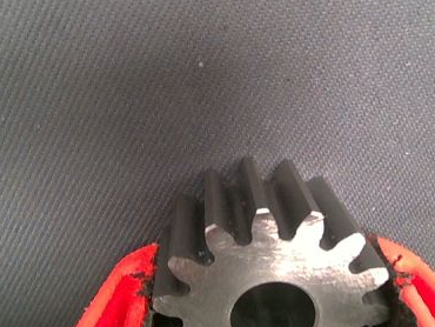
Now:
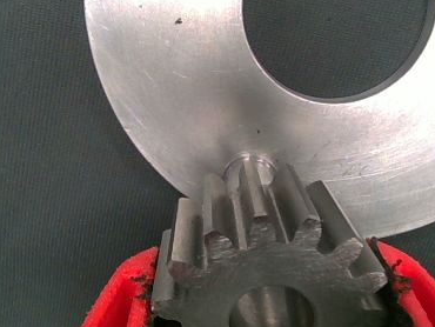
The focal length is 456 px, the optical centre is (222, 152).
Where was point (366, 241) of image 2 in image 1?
on the gripper
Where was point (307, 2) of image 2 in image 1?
out of view
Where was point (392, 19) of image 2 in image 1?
out of view
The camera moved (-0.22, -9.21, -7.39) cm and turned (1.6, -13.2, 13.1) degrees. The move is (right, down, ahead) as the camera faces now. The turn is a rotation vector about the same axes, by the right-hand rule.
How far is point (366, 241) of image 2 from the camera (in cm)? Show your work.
In image 1: it moves with the camera, so can't triangulate
Depth by eye ≈ 8.4 cm
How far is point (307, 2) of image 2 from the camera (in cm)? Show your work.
In image 1: out of view, so can't triangulate
Depth by eye ≈ 12.3 cm
